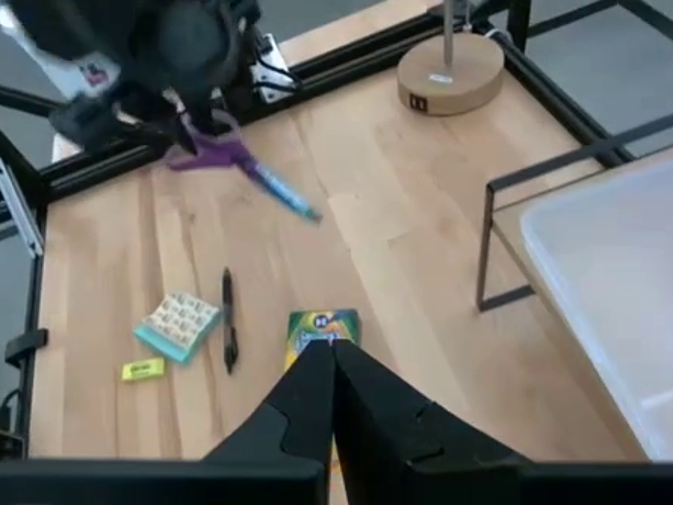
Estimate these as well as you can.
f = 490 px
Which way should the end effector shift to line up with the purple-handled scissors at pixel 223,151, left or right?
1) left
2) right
1
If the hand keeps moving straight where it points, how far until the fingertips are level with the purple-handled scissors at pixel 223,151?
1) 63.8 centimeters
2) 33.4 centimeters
2
